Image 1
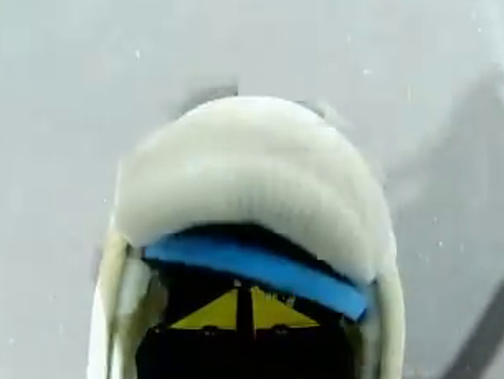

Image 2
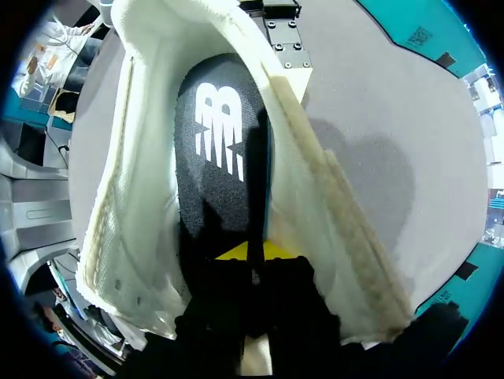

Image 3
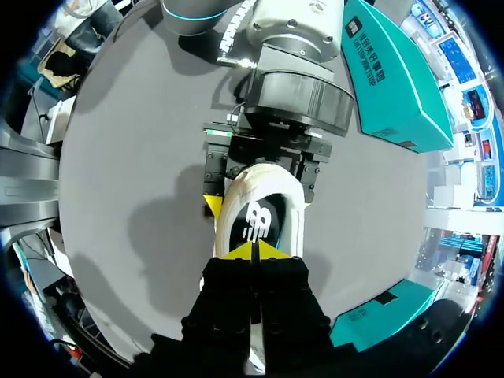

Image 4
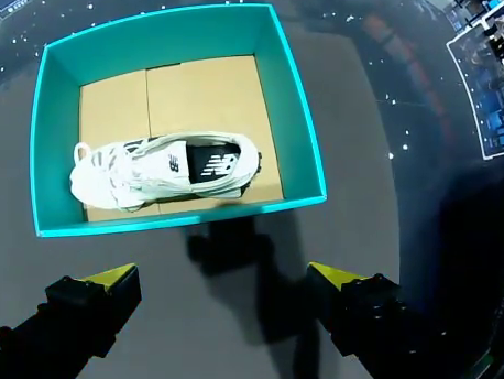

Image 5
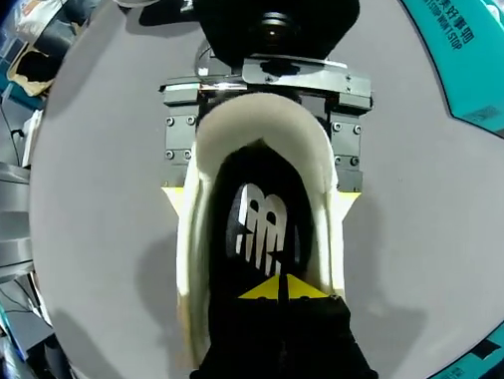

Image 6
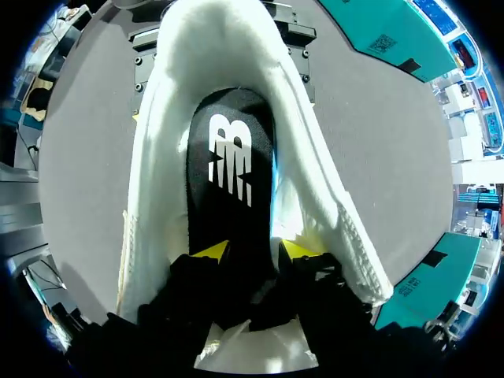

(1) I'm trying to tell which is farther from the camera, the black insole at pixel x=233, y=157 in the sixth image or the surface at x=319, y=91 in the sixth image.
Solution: surface at x=319, y=91 in the sixth image
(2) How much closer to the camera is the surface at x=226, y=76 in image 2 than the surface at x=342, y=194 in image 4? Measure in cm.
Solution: 33.9
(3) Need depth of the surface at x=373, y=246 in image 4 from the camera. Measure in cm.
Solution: 43.9
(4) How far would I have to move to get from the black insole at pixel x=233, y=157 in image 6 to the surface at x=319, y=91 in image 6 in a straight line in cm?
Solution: 13.0
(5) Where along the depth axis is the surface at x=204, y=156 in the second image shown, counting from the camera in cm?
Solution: 10.0
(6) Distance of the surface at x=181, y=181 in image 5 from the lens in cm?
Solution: 12.0
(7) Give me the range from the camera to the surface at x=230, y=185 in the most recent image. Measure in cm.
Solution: 10.6
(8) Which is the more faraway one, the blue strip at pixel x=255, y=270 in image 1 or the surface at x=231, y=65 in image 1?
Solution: surface at x=231, y=65 in image 1
